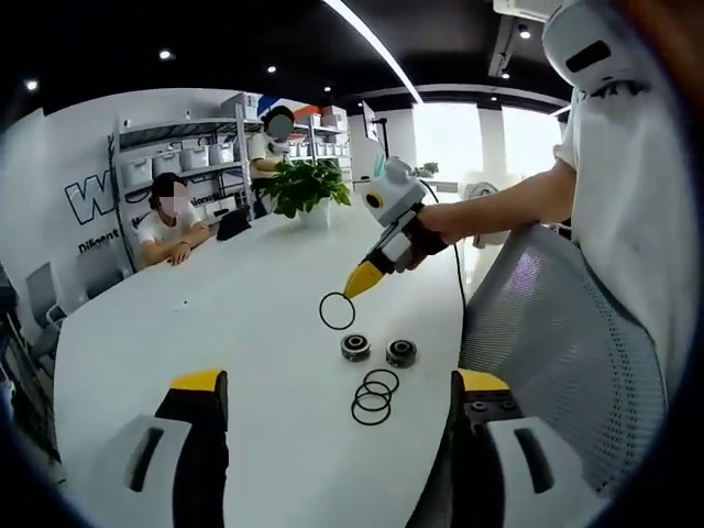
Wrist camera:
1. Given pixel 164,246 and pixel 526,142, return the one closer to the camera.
Pixel 164,246 is in front.
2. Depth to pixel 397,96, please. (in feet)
15.1ft, roughly.
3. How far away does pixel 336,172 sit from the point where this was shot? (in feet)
Estimated at 3.1ft.
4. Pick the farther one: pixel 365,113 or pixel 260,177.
Pixel 365,113 is further.
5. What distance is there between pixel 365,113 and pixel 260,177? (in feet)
approx 3.8ft
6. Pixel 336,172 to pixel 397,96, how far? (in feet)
The distance is about 18.2ft.
